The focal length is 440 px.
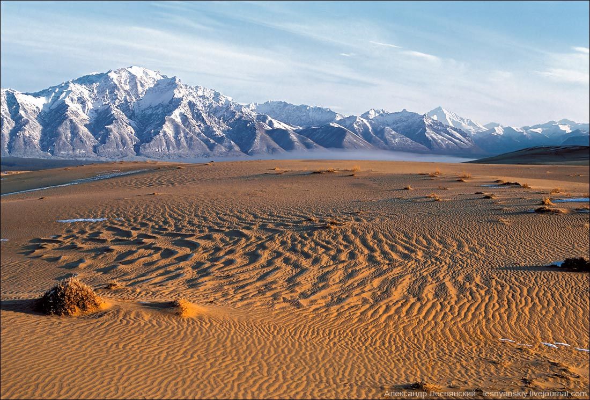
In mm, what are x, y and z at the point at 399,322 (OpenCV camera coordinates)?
(2418, 2847, 10195)

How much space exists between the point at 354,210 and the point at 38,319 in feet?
46.2

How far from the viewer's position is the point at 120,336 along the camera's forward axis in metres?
8.27

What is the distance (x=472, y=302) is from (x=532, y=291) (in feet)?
6.18

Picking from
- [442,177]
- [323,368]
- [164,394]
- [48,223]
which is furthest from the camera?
[442,177]

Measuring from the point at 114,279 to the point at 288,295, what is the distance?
5.85m

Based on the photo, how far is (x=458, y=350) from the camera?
29.3 feet

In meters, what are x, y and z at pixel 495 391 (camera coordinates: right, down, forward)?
(3.27, 3.12, 7.18)

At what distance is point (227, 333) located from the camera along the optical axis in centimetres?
884

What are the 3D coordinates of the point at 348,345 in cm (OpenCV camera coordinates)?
(110, 295, 894)

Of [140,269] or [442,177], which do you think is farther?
[442,177]

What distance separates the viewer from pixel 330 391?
6.89 m

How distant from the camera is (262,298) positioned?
11.7 metres

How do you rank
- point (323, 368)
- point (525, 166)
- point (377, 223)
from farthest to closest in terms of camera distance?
1. point (525, 166)
2. point (377, 223)
3. point (323, 368)

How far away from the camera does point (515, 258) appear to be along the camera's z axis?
14133 millimetres

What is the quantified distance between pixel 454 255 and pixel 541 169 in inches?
1479

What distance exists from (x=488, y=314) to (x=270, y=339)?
552 cm

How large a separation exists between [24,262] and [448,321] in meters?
14.7

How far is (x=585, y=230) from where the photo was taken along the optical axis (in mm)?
16500

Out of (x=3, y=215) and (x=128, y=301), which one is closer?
(x=128, y=301)

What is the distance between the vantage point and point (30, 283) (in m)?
13.8

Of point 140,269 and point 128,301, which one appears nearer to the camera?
point 128,301

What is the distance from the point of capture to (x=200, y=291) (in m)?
12.3
